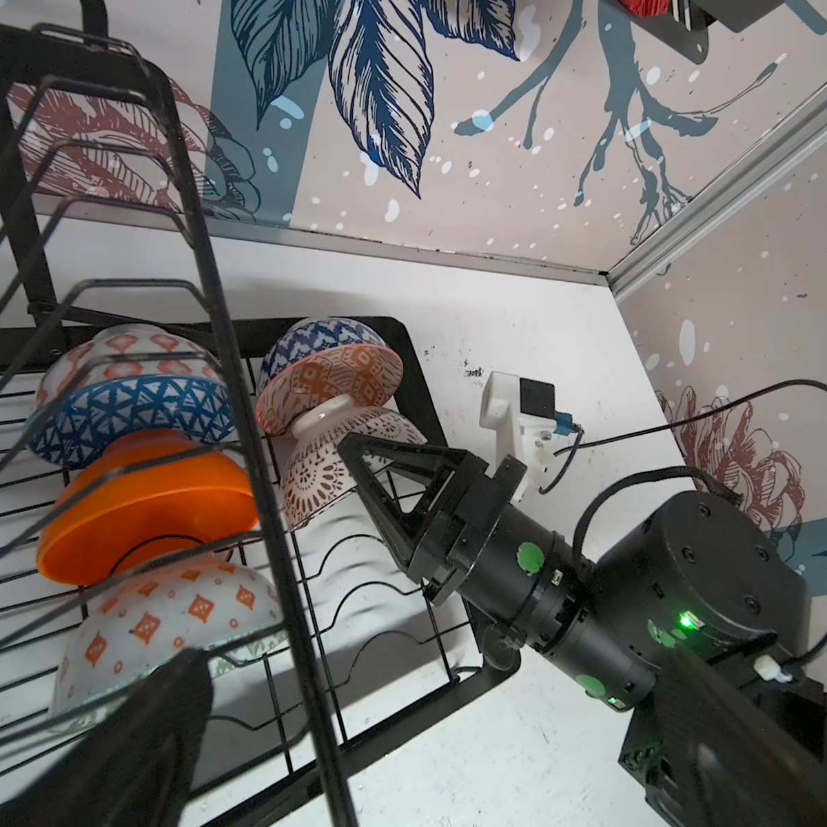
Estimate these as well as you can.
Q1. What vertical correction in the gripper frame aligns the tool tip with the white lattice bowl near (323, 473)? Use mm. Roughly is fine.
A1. down by 78

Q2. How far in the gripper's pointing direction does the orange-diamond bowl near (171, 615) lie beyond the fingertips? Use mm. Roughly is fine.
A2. 91

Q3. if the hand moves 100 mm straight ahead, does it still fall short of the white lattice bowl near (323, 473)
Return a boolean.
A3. True

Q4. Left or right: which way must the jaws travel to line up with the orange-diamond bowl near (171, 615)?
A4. left

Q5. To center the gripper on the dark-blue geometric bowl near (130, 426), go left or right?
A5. left

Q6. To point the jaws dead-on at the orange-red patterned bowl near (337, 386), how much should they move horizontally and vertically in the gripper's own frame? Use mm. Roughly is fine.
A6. left by 69; down by 65

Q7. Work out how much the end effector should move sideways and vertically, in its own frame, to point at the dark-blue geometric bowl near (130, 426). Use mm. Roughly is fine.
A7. left by 170; down by 43

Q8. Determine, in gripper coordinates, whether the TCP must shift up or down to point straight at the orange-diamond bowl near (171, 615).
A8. down

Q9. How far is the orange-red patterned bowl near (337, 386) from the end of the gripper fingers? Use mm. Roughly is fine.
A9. 288

